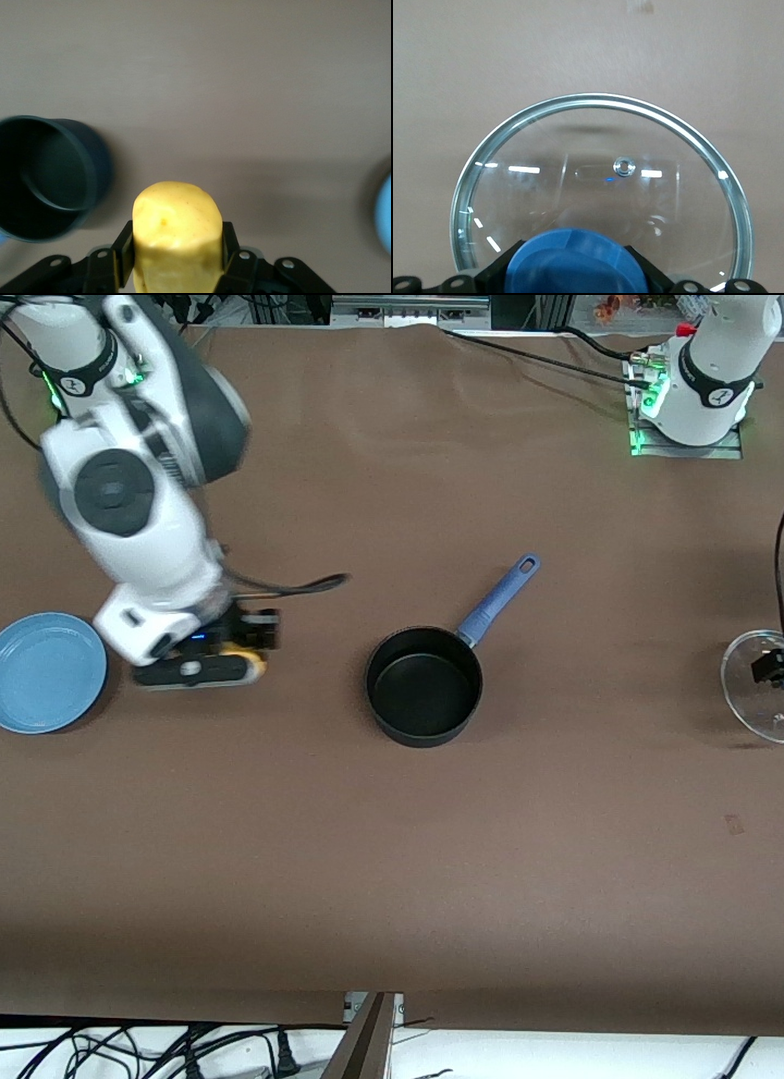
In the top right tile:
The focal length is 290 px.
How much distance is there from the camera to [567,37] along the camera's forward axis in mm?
255

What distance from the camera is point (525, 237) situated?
25.6 centimetres

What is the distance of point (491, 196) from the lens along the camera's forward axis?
26.1cm

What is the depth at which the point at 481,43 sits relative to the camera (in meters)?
0.26

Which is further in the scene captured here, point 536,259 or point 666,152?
point 666,152

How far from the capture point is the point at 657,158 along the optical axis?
0.25 meters

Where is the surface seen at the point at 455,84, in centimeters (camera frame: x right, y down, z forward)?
(-11.9, -5.5, 26.0)

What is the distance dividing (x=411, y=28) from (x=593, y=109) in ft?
0.58

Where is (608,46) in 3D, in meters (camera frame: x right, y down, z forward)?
(0.018, -0.089, 0.255)

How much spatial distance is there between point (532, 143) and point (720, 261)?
0.20 meters

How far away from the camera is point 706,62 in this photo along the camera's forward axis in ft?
0.84

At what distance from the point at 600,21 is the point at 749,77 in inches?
5.58

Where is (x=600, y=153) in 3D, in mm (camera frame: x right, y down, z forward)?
(10, 6, 254)

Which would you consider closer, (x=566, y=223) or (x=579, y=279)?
(x=579, y=279)

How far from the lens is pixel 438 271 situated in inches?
10.94

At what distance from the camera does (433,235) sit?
27.4cm

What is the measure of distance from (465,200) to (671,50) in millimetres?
204

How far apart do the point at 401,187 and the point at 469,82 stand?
0.382 ft

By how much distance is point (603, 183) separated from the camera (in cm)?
25.5

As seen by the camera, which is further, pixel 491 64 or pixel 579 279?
pixel 491 64

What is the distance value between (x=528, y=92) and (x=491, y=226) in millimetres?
124
